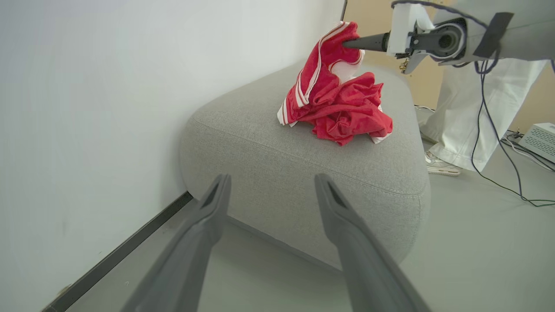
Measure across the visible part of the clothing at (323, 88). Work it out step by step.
Physical span ≈ 16.4 cm
Endpoints: (284, 99), (374, 76)
Apparent span = √((374 - 284)² + (99 - 76)²) = 93 px
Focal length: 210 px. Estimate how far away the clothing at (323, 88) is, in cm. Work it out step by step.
Distance = focal length × physical span / apparent span = 210 × 16.4 / 93 = 37.0 cm
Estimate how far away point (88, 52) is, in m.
0.311
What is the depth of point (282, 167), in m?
0.403
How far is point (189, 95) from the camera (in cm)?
52.9
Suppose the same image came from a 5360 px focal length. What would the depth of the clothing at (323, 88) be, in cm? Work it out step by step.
Distance = focal length × physical span / apparent span = 5360 × 16.4 / 93 = 945.2 cm
